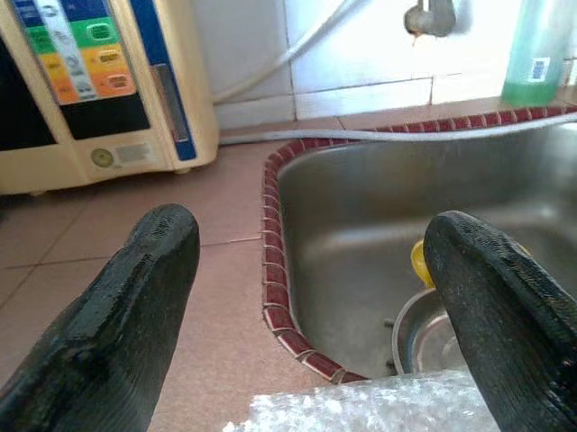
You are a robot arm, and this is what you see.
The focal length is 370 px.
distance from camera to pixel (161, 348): 8 cm.
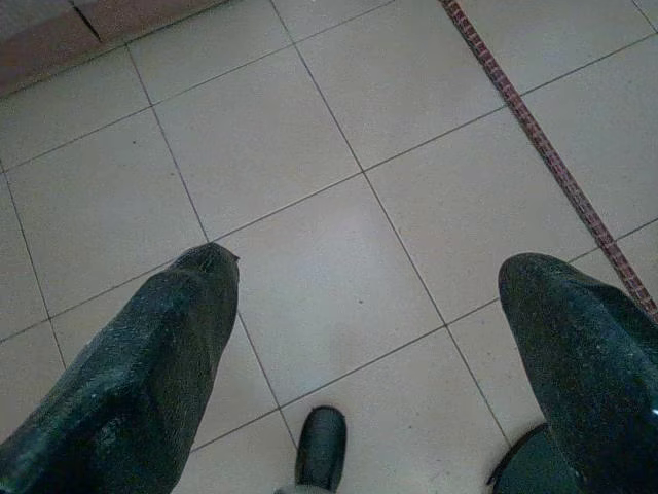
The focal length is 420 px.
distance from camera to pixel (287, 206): 73 cm.
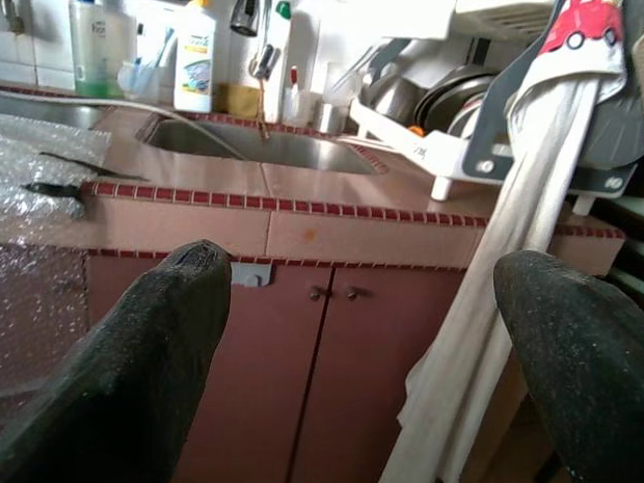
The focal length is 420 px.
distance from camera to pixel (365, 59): 91 cm.
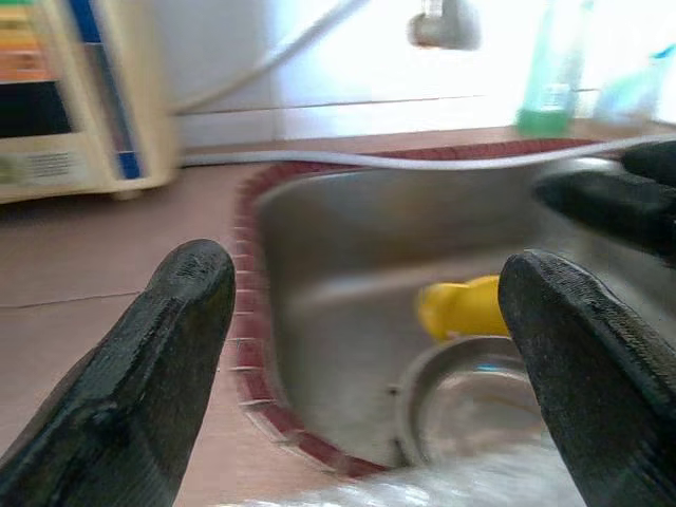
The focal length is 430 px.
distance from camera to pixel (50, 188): 29 cm.
